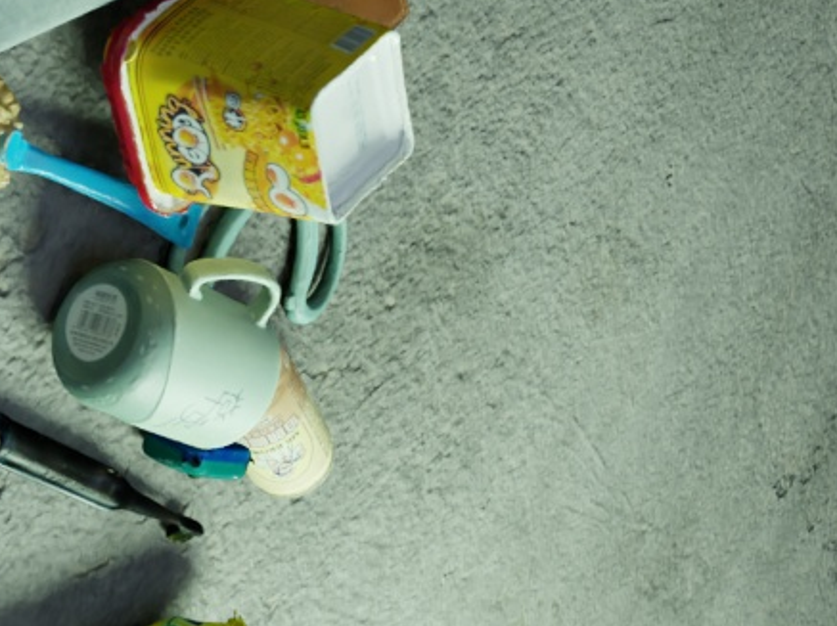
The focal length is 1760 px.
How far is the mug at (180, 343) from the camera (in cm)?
94.3
